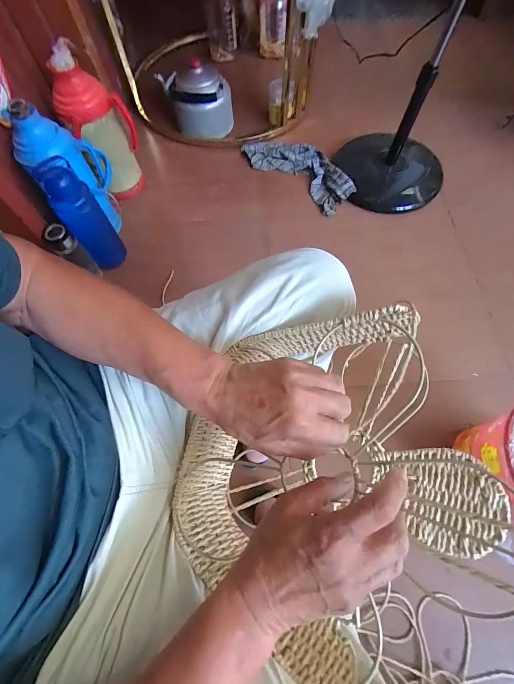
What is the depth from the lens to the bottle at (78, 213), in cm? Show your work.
Opposite edges: (44, 160), (116, 268)
Physical span parallel to the image plane: about 36.0 cm
Apparent span = sqrt((116 - 44)^2 + (268 - 160)^2) = 130 px
Focal length: about 320 px
Distance = focal length * physical span / apparent span = 320 * 36.0 / 130 = 88.6 cm
